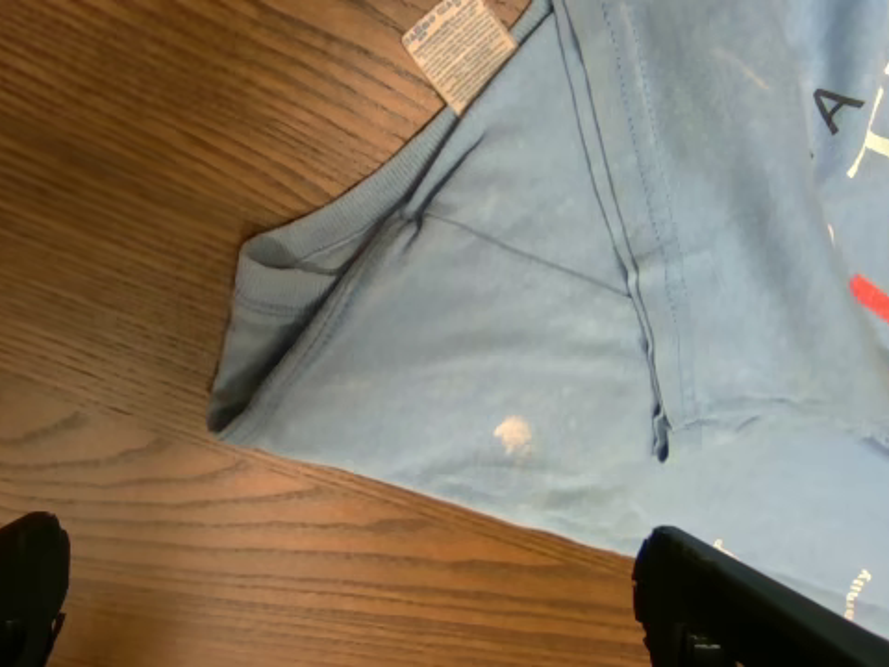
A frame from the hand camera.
Estimate how much forward motion is left before the fingertips come level with the cloth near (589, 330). In centimetres, please.
approx. 12.7 cm
right of the claw: the cloth? (Y/N)
Y
